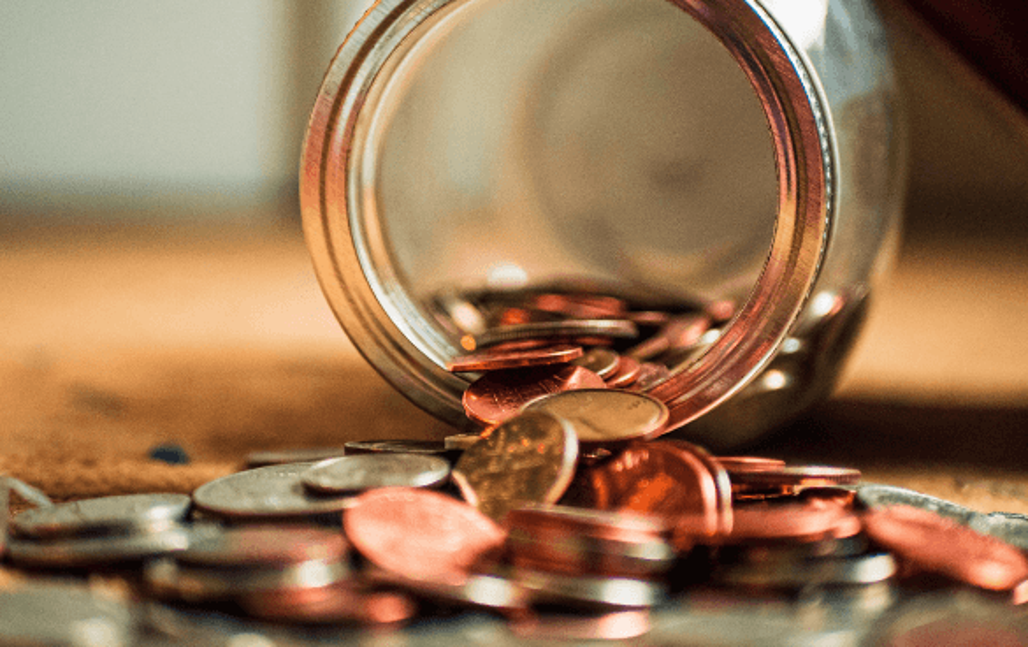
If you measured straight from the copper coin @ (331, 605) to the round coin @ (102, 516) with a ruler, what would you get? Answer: 0.034 m.
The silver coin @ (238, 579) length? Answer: 0.022 m.
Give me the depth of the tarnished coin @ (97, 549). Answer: 0.167 m.
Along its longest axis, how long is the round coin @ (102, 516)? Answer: 0.021 m.
